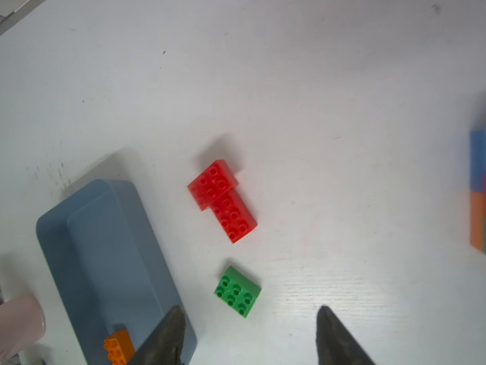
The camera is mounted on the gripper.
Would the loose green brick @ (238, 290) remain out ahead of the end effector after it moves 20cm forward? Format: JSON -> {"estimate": false}
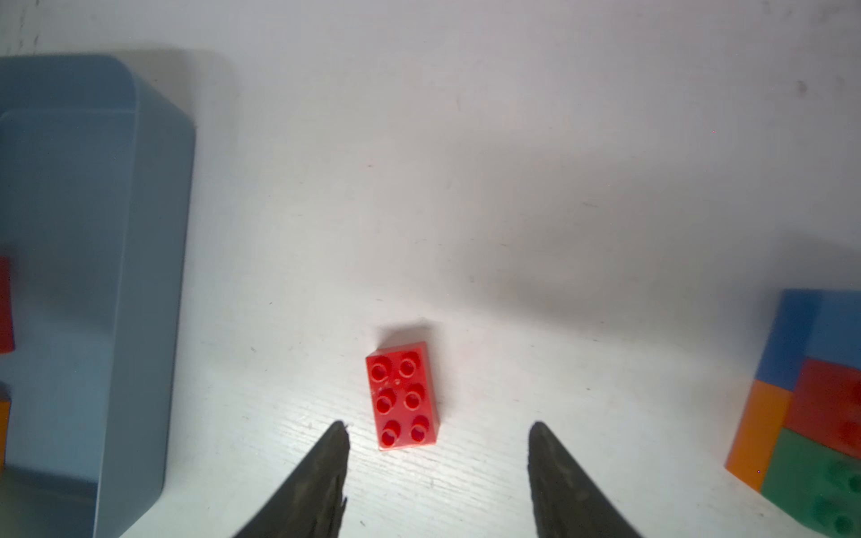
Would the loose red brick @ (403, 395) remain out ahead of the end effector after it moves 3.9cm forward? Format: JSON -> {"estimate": true}
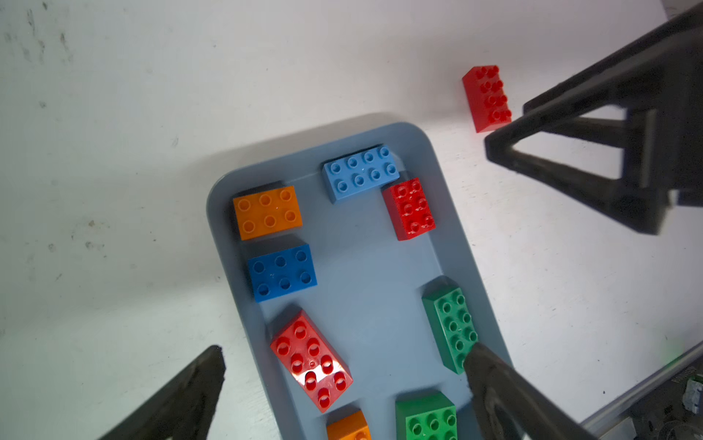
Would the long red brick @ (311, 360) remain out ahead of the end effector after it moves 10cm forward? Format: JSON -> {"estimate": false}
